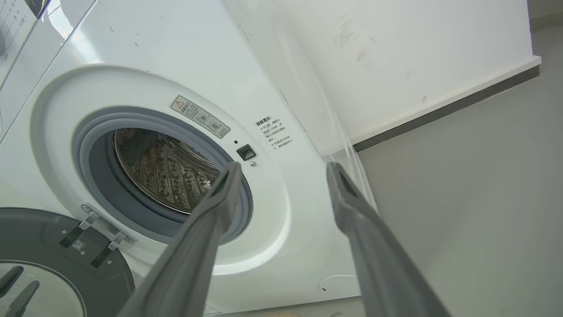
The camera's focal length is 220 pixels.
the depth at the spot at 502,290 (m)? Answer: About 0.384 meters
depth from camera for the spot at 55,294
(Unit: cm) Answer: About 39.8 centimeters
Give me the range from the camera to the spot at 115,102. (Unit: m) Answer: About 0.304 meters
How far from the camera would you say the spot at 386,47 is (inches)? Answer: About 28.3 inches
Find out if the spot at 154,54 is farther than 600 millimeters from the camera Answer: Nope
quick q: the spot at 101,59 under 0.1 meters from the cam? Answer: Nope
